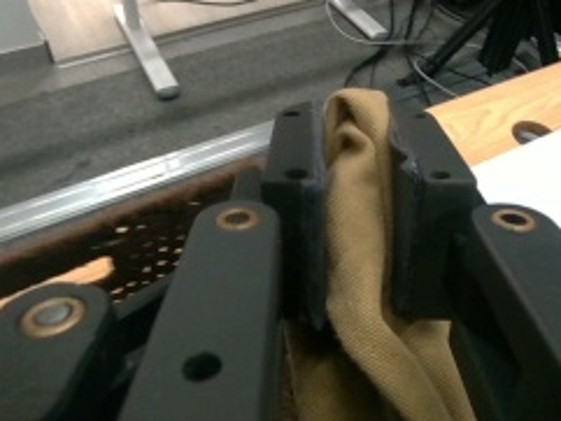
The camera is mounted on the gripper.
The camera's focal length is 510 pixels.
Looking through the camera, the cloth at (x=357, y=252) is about 3.6 inches away.
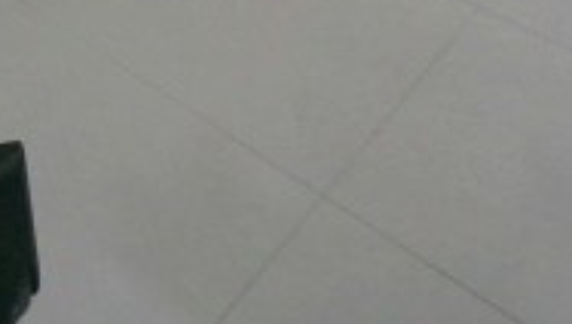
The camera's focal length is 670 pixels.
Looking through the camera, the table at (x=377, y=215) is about 7.8 inches away.
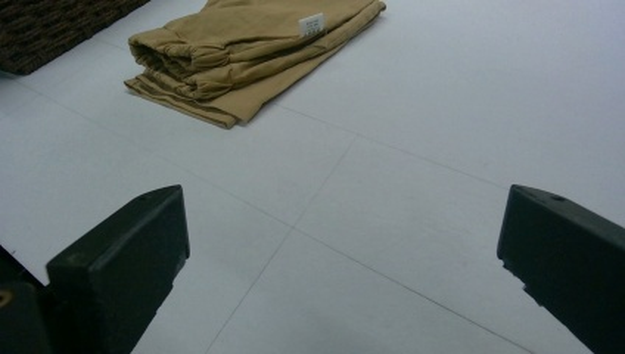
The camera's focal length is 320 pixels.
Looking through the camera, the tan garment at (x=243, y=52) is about 11.1 inches away.
